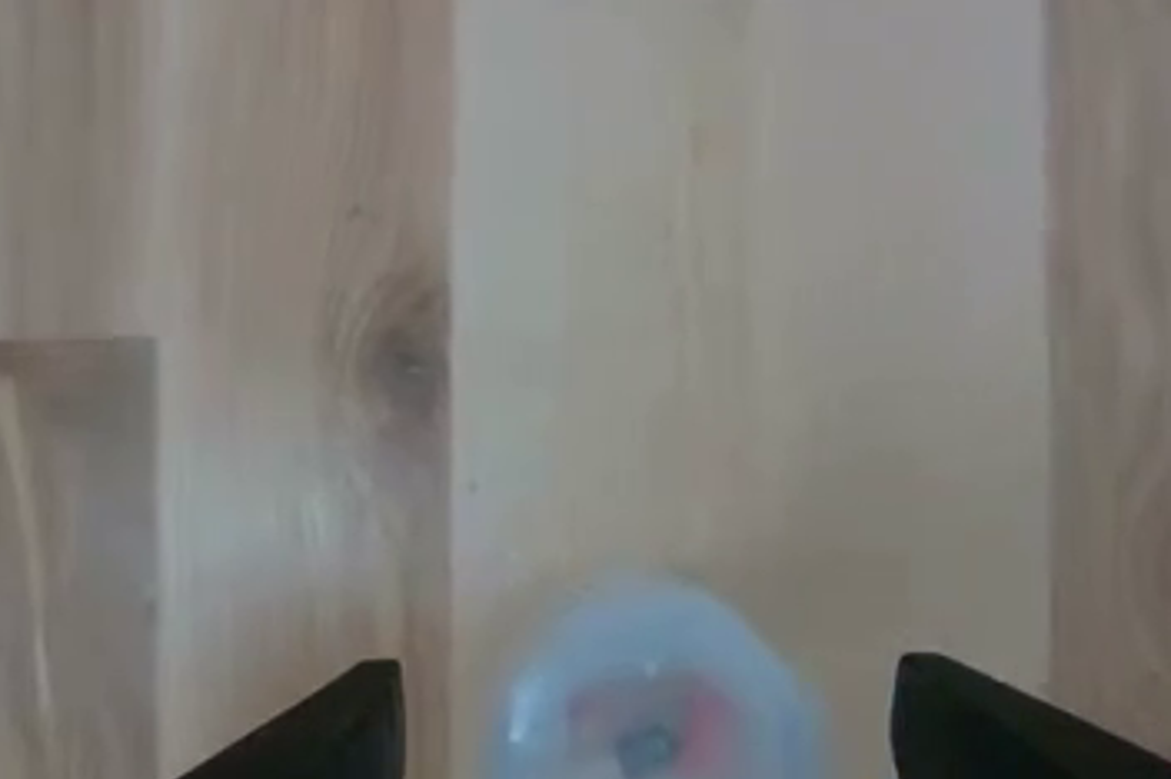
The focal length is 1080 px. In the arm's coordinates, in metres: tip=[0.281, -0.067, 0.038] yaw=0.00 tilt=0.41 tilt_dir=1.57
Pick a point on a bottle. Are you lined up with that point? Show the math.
Bottle: at (653, 754)
Where the gripper would land: (620, 672)
Offset right in the image: about 0.005 m
Offset up in the image: about -0.012 m
Image right, in the arm's axes = (cos(yaw), sin(yaw)) = (cos(0.00), sin(0.00)) = (1.000, 0.000)
Image up, in the arm's axes = (-sin(yaw), cos(yaw)) = (0.000, 1.000)
Move = offset right * image right + offset up * image up = 0.005 * (1.000, 0.000) + (-0.012) * (0.000, 1.000) = (0.005, -0.012) m
Target = tip + move = (0.281, -0.067) + (0.005, -0.012) = (0.286, -0.079) m
Distance to move = sqrt(0.005^2 + (-0.012)^2) = 0.013 m
Lined up (within 0.02 m)? 0.013 < 0.02, so yes
